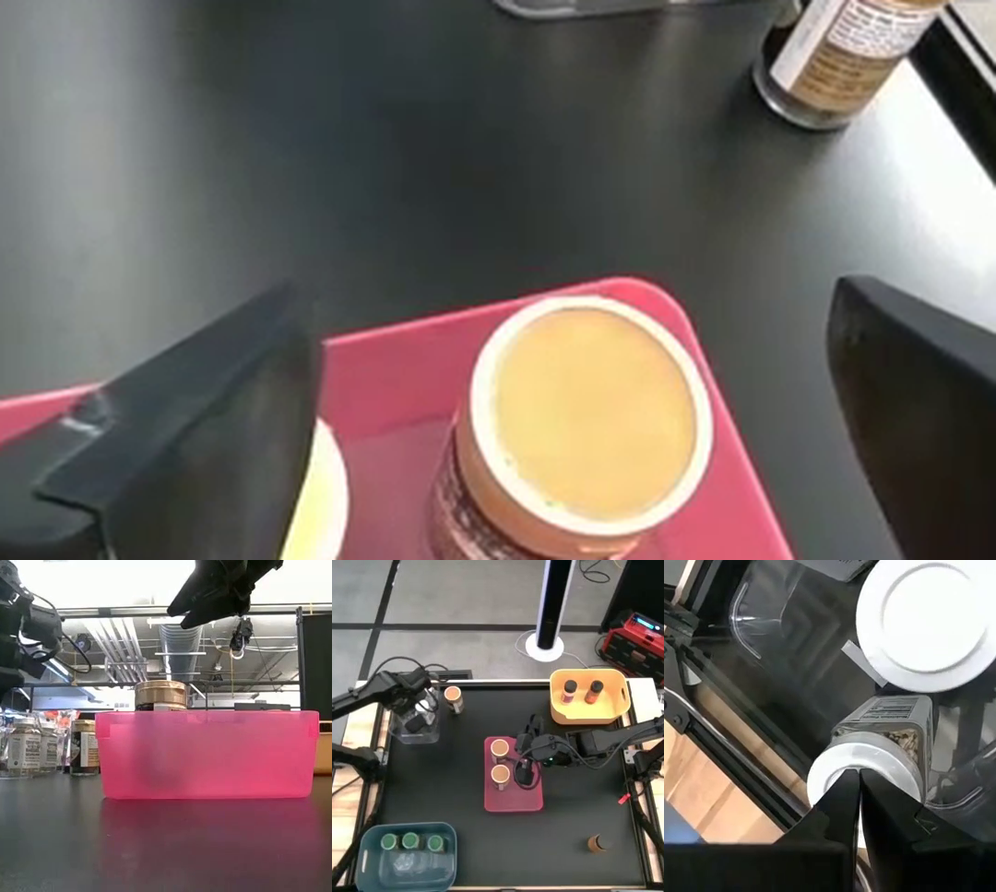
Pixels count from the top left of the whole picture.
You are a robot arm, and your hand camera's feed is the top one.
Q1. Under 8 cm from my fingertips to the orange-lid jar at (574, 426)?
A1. No.

